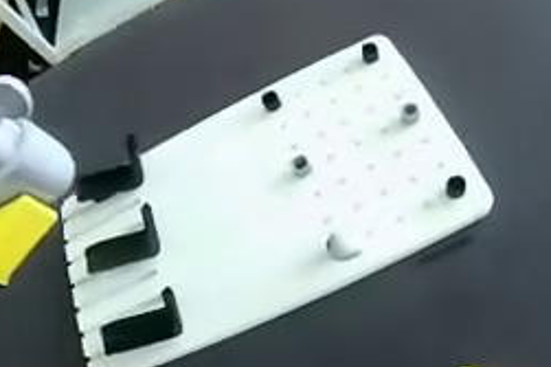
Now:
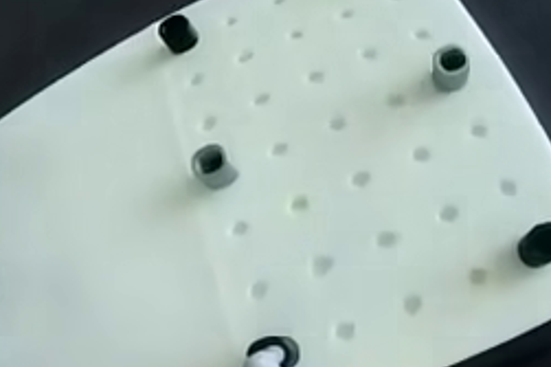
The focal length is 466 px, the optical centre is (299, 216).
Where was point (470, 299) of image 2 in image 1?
[425, 215]
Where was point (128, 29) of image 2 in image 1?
[234, 97]
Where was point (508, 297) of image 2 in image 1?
[442, 213]
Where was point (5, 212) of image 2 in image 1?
[168, 199]
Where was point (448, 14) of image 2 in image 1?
[410, 86]
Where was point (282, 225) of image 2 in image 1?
[336, 191]
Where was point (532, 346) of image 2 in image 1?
[458, 236]
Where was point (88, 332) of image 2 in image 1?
[235, 255]
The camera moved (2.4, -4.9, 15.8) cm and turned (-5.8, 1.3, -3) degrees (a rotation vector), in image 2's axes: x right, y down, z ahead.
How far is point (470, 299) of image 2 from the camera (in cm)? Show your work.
Same point in image 1: (425, 215)
Lens distortion: too large to triangulate
Depth by eye: about 12.4 cm
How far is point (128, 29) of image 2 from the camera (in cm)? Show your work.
Same point in image 1: (234, 97)
Lens distortion: too large to triangulate
Depth by eye: about 19.0 cm
